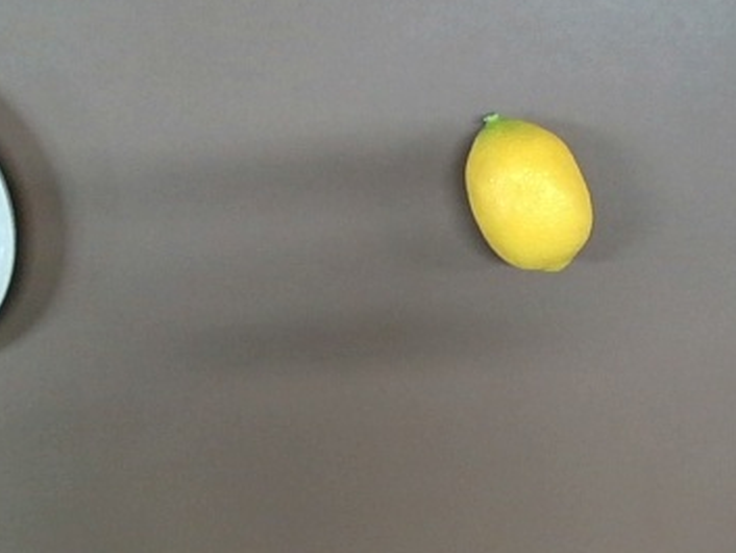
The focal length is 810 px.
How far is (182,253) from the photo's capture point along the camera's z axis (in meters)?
0.52

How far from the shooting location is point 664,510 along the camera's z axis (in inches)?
20.18

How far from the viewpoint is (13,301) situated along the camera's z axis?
1.790 ft

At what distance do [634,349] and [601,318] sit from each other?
0.03 m

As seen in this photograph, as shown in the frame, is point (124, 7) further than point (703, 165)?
Yes

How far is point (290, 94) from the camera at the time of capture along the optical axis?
482 mm

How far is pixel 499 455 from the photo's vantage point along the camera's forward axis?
1.709ft

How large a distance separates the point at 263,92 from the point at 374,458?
9.53 inches

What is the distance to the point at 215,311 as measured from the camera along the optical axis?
52.6cm

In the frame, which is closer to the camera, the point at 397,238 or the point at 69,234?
the point at 397,238

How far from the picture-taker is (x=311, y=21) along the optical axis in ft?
1.54

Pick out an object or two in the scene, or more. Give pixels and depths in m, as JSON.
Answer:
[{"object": "lemon", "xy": [528, 195], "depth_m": 0.417}]

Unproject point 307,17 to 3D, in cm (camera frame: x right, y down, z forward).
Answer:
(-3.3, -14.7, 46.9)

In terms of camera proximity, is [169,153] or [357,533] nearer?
[169,153]

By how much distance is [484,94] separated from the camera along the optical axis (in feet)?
1.52

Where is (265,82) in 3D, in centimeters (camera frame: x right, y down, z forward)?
(-5.8, -11.3, 48.2)

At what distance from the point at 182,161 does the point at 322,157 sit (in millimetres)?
85

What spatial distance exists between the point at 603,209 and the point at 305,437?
0.24 m
